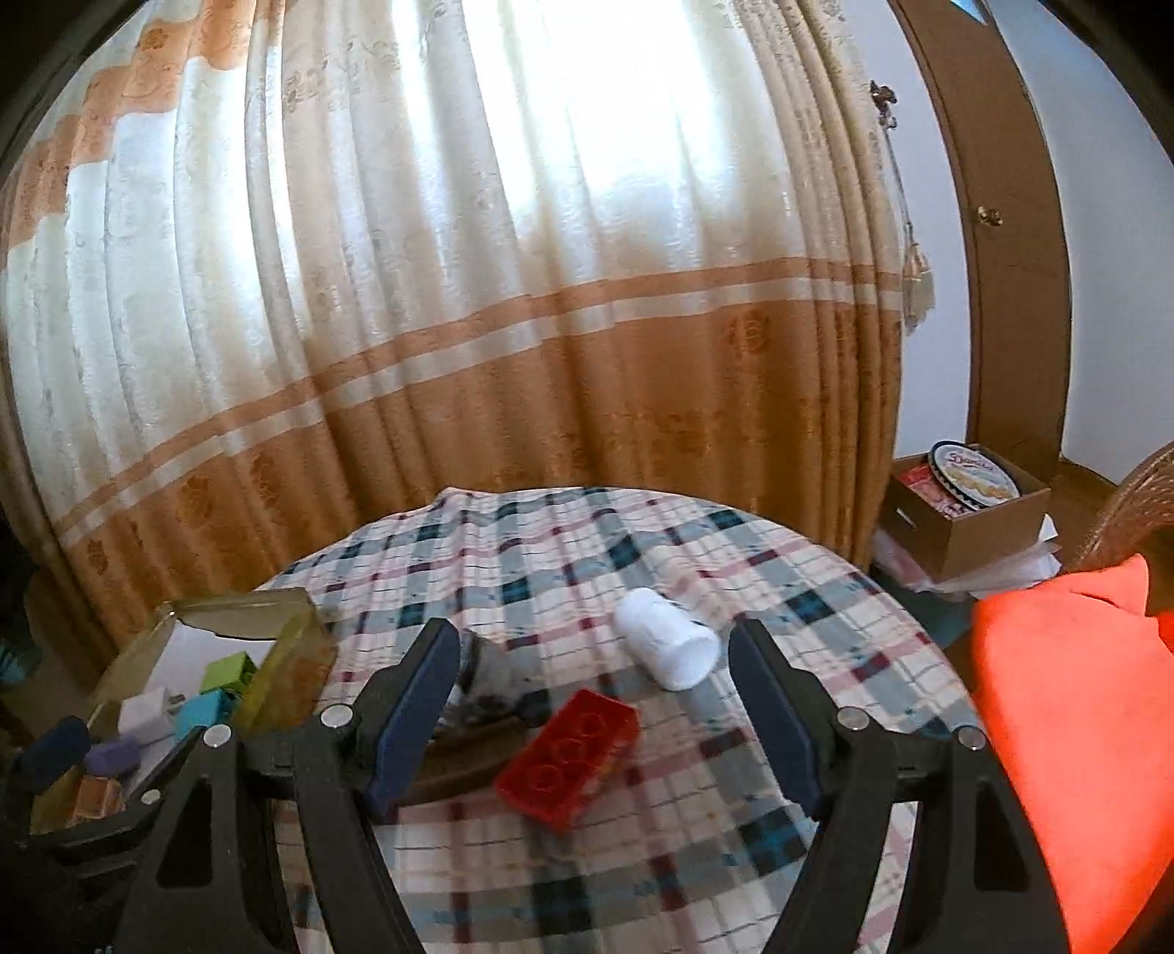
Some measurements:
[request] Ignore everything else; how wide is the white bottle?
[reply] approximately 0.033 m
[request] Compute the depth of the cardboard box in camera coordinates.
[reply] approximately 0.599 m
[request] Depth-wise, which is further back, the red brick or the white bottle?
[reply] the white bottle
